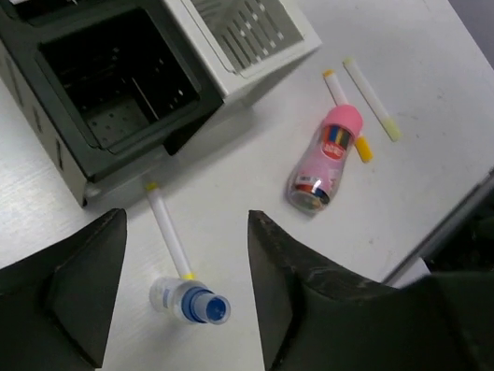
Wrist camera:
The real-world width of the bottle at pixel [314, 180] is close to 1.6 inches.
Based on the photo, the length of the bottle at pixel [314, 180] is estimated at 5.2 inches.
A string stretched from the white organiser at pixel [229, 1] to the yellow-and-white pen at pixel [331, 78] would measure 7.6 inches.
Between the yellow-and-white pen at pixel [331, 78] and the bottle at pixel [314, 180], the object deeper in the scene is the yellow-and-white pen.
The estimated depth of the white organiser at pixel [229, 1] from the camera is 12.8 inches.
